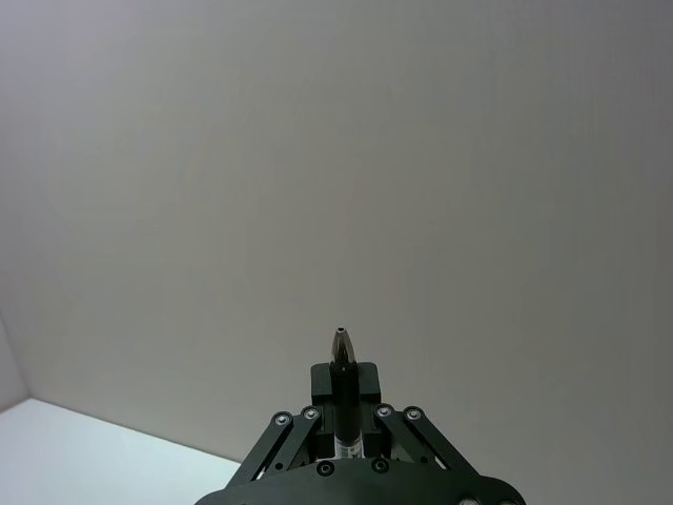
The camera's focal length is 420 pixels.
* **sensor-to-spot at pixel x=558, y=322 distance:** 0.27 m.
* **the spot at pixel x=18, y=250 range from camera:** 0.64 m.
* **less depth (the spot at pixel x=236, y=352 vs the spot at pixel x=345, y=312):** The spot at pixel x=345, y=312.
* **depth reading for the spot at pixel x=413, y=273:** 0.31 m.
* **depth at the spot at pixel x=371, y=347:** 0.35 m.
